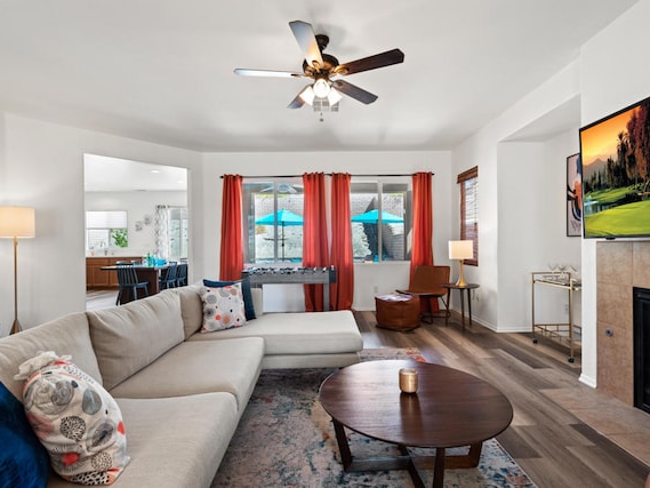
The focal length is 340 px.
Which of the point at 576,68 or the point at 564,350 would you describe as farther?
the point at 564,350

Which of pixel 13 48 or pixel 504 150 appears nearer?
pixel 13 48

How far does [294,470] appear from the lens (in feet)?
5.78

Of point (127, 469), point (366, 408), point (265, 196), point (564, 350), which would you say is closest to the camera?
point (127, 469)

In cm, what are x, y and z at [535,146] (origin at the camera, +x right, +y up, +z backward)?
(259, 119, -414)

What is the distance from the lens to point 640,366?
2228 millimetres

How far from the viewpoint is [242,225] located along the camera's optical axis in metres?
5.77

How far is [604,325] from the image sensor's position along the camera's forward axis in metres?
2.49

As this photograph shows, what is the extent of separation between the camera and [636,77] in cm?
220

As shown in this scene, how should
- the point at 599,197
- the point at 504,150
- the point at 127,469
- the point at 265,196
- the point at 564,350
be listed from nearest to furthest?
the point at 127,469 < the point at 599,197 < the point at 564,350 < the point at 504,150 < the point at 265,196

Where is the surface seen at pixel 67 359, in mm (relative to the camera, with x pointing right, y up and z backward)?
(-976, -439, -1321)

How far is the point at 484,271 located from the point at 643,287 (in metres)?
2.39

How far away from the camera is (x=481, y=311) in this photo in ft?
15.3

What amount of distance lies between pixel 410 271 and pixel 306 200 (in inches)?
81.5

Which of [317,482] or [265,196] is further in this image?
[265,196]

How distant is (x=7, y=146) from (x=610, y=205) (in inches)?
237

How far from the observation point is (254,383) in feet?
7.59

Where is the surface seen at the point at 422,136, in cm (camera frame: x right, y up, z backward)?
(140, 155, -488)

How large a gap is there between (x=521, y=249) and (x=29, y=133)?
244 inches

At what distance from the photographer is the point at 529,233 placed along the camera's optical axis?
164 inches

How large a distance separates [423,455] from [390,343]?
2.01 meters

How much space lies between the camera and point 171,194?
9245 millimetres

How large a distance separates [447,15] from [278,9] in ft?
3.67
